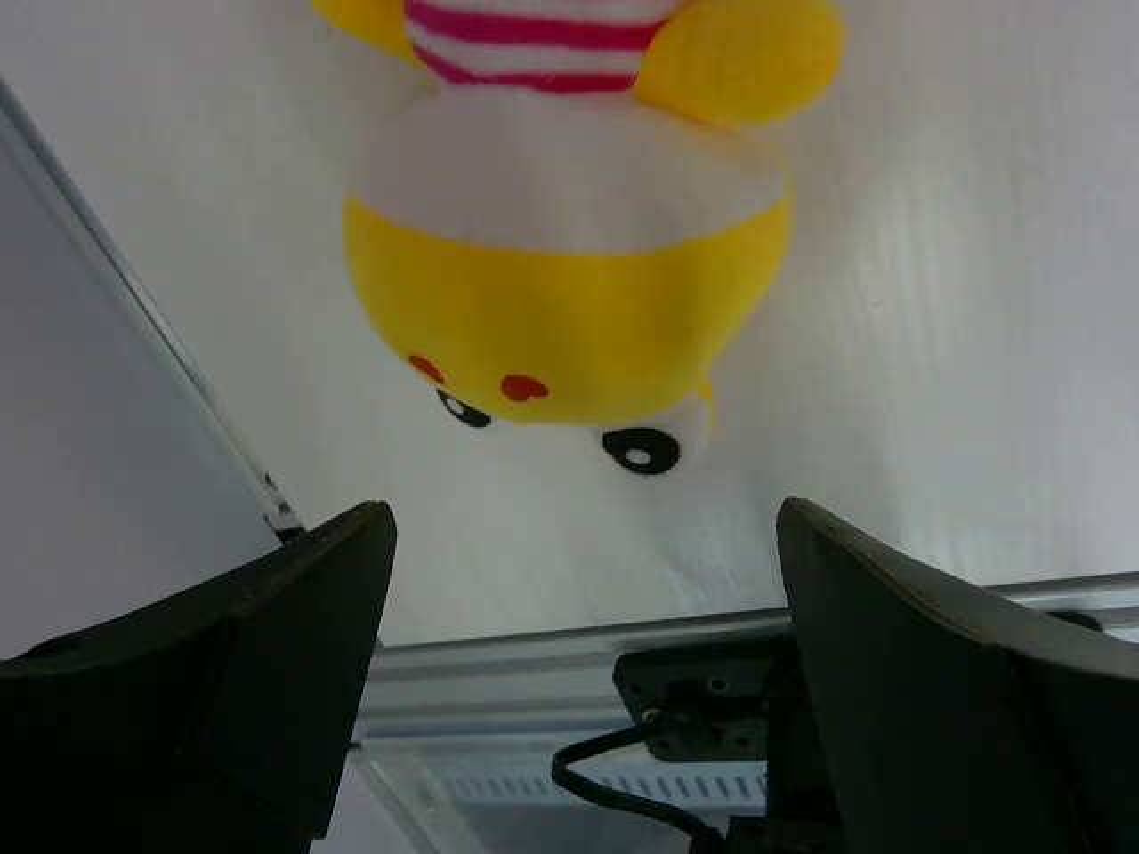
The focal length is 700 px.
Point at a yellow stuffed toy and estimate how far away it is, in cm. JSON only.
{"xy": [566, 226], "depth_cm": 14.9}
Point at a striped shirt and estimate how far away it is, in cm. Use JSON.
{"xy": [552, 45], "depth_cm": 14.7}
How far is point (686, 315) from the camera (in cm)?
16.2
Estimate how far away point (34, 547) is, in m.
0.302
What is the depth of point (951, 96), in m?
0.185
